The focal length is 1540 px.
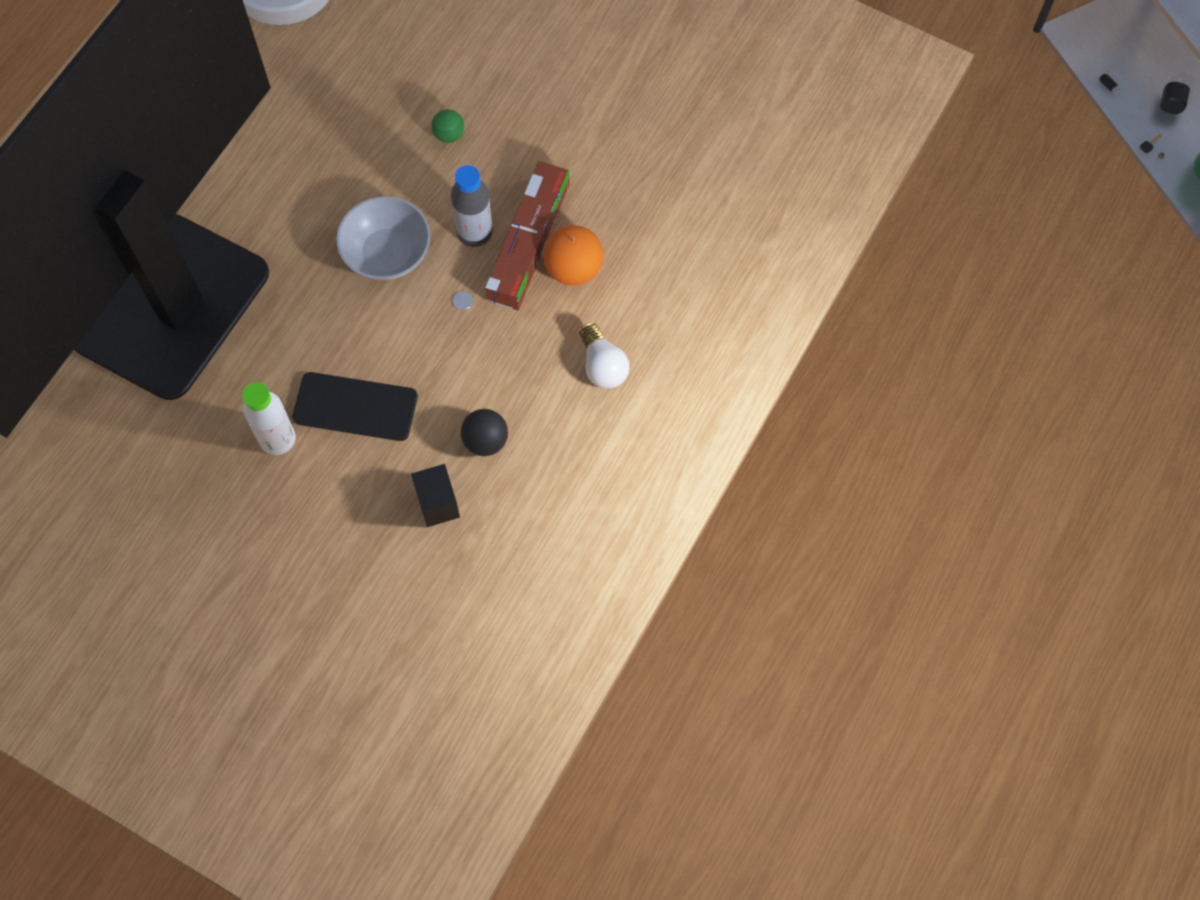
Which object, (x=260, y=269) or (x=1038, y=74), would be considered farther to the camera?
(x=1038, y=74)

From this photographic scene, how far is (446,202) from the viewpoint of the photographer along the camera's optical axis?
6.482 feet

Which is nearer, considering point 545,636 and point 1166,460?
point 545,636

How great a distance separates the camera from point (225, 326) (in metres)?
1.896

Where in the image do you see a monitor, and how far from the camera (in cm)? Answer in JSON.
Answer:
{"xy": [120, 201], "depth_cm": 165.1}

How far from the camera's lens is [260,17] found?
2.062 metres

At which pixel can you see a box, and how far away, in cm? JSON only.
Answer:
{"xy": [527, 236], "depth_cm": 191.6}

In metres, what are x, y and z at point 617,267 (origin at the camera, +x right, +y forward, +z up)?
(0.022, 1.943, 0.230)

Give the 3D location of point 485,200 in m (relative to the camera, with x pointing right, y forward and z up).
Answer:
(-0.139, 1.871, 0.303)

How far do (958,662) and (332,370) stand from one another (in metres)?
1.096

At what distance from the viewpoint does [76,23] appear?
2.803 metres

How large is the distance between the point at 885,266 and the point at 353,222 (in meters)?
1.060

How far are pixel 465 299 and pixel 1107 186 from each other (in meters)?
1.339

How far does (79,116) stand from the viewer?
1543mm

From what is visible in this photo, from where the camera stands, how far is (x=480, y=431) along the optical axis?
179.9cm

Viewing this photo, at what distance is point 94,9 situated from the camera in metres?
2.815

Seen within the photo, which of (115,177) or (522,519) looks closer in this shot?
(115,177)

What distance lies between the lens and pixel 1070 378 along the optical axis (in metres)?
2.560

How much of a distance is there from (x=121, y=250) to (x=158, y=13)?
279 millimetres
